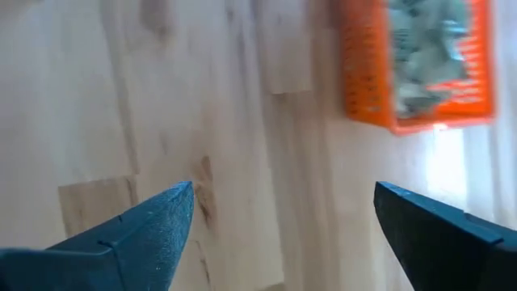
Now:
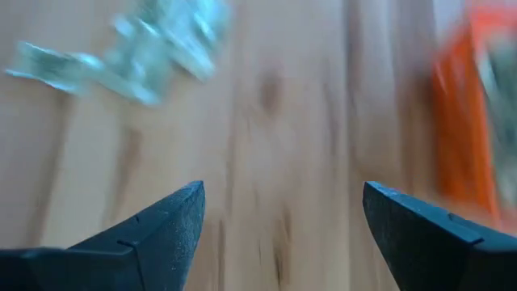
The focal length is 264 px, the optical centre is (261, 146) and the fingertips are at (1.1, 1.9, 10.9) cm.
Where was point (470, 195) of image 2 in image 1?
[374, 118]
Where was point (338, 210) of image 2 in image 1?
[257, 146]
